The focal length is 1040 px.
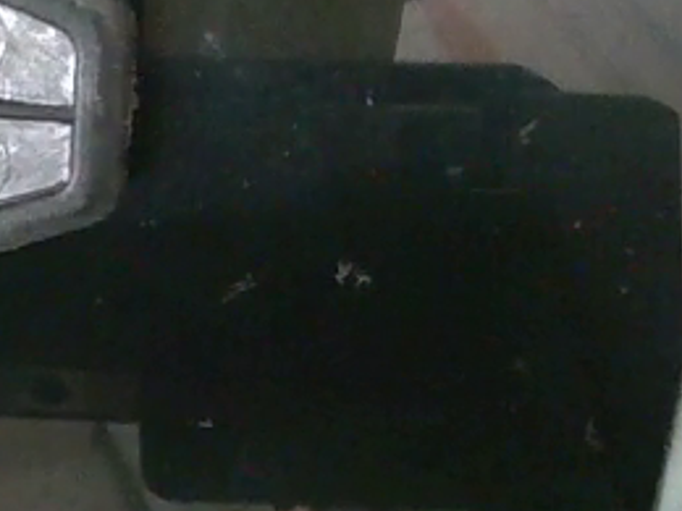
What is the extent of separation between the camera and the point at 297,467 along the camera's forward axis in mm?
87

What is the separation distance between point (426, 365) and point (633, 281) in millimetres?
17

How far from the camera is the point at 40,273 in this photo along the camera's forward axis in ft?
0.264

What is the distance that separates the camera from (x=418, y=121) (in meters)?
0.078

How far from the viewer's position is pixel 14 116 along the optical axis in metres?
0.073

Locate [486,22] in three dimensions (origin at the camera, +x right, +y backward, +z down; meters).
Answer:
(0.010, -0.076, -0.017)

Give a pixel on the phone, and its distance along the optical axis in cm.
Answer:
(242, 265), 8.2 cm

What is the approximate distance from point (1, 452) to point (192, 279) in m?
0.022

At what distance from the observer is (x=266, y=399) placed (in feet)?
0.280

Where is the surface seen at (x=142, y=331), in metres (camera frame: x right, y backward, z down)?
(-0.016, -0.083, 0.006)

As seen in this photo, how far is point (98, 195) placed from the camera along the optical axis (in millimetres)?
76

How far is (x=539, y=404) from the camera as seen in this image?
8.6 centimetres

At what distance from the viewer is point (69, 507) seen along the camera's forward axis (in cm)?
8.7
